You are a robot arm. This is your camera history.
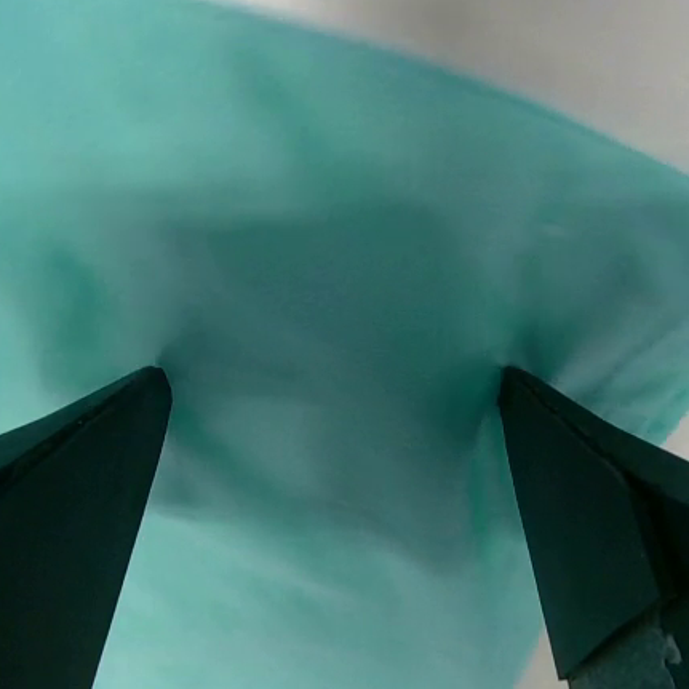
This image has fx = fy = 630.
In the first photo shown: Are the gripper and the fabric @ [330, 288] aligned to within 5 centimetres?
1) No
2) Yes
2
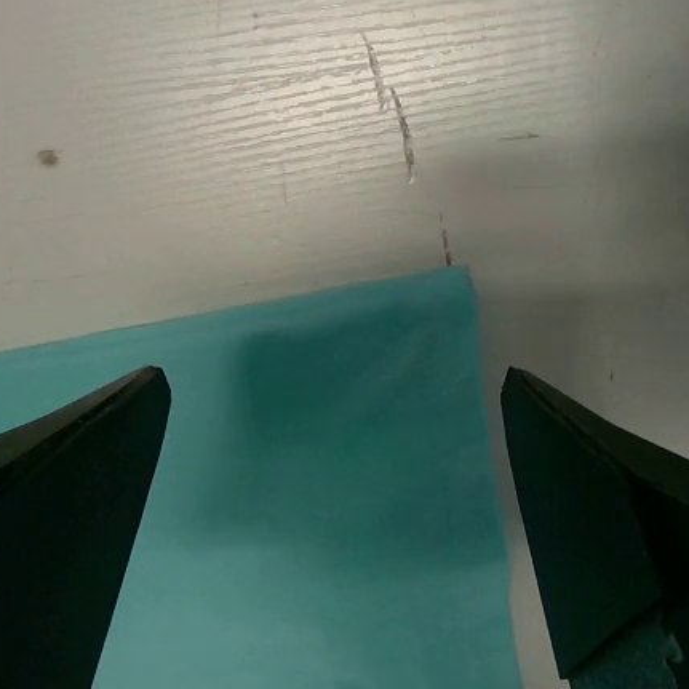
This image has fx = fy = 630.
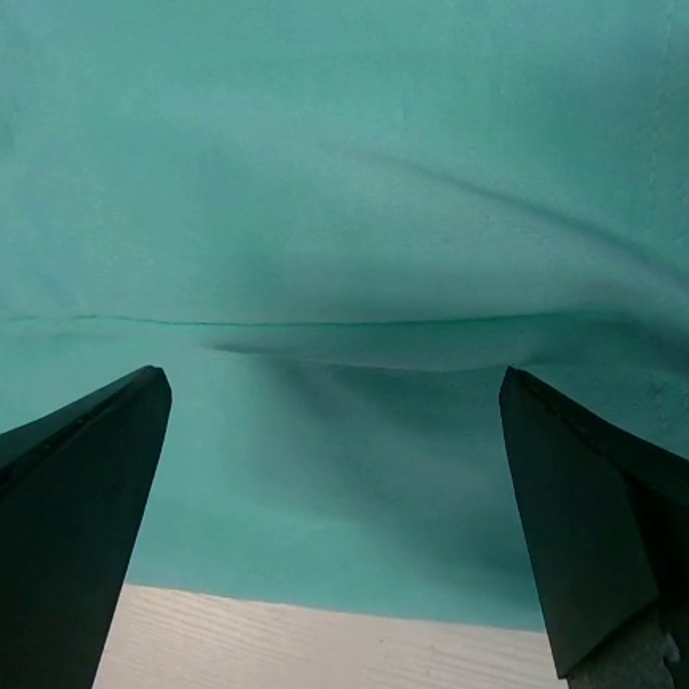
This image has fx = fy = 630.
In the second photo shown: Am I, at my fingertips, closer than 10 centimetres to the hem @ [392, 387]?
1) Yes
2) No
1
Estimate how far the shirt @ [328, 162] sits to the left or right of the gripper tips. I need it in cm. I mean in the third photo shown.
Left: 0.2 centimetres.
